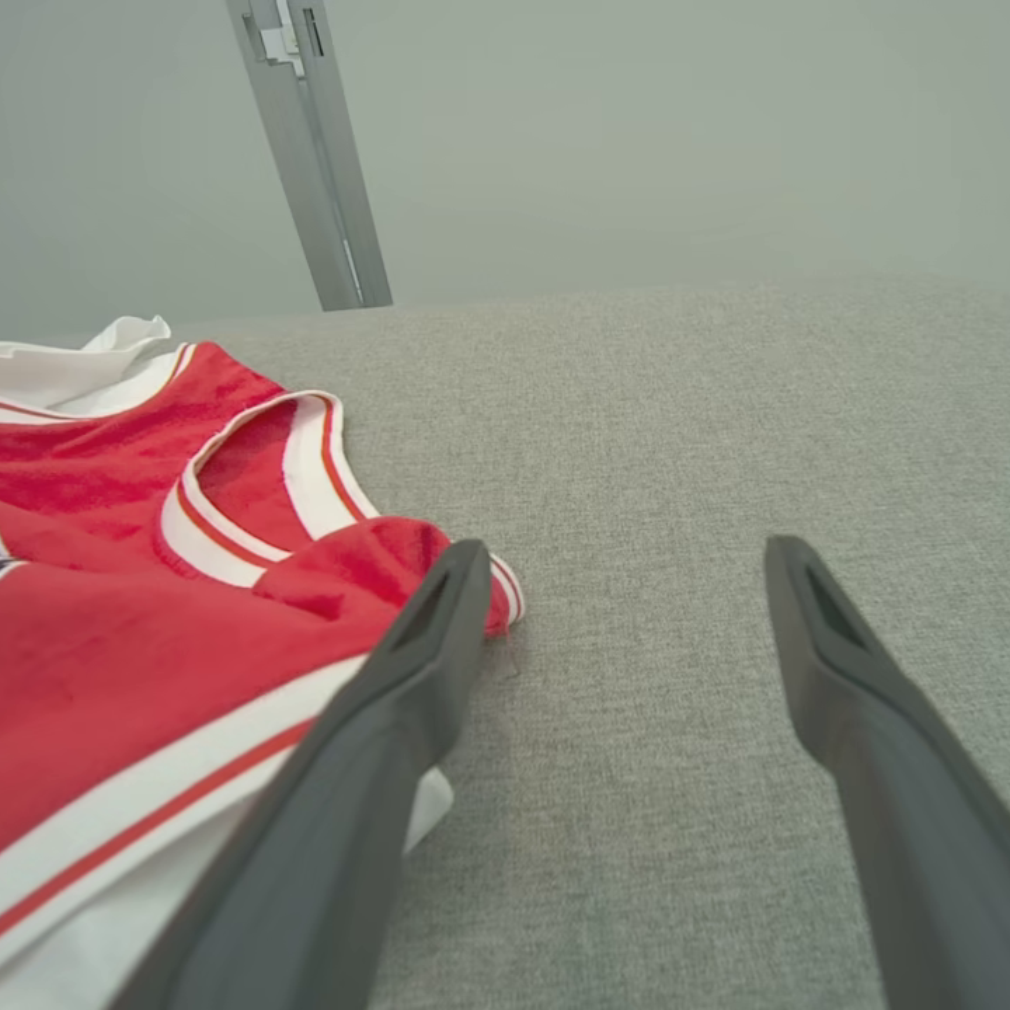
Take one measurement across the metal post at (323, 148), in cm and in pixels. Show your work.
Physical size ≈ 7.4 cm
Endpoints: (275, 161), (354, 141)
Apparent size = √((354 - 275)² + (161 - 141)²) = 81 px
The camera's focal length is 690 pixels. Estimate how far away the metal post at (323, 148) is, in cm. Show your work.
Depth = focal length × physical size / apparent size = 690 × 7.4 / 81 = 63.0 cm
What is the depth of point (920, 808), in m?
0.065
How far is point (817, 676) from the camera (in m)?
0.082
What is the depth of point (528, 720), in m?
0.182
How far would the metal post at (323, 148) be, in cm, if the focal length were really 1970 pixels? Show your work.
Depth = focal length × physical size / apparent size = 1970 × 7.4 / 81 = 180.0 cm
